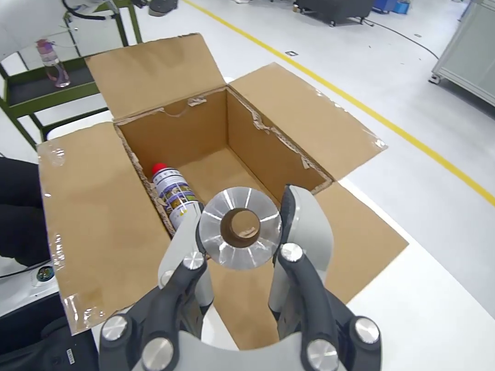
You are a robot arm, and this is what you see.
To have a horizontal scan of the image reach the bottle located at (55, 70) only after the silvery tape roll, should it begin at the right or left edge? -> right
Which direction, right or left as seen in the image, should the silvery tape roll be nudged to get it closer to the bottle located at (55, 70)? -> left
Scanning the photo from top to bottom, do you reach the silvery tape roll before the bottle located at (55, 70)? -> no
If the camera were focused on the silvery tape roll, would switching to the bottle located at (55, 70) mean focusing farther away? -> yes
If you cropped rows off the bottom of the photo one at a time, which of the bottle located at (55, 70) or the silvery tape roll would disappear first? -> the silvery tape roll
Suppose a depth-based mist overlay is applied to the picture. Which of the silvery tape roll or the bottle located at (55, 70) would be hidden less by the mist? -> the silvery tape roll
